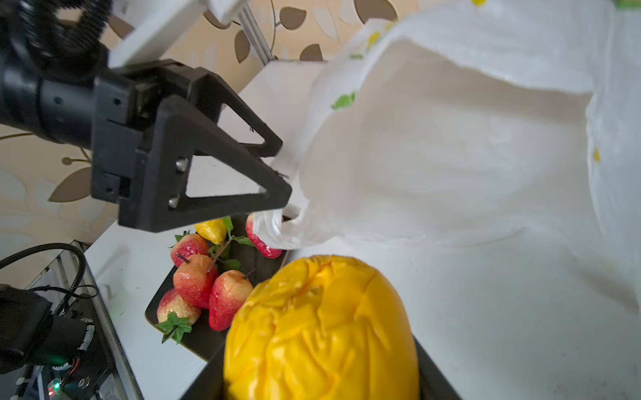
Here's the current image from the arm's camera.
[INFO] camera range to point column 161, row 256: 47.0cm
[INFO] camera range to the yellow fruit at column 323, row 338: 6.3cm
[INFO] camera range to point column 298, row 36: 69.3cm
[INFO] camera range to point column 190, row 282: 31.1cm
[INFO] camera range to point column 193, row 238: 38.9cm
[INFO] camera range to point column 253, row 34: 77.0cm
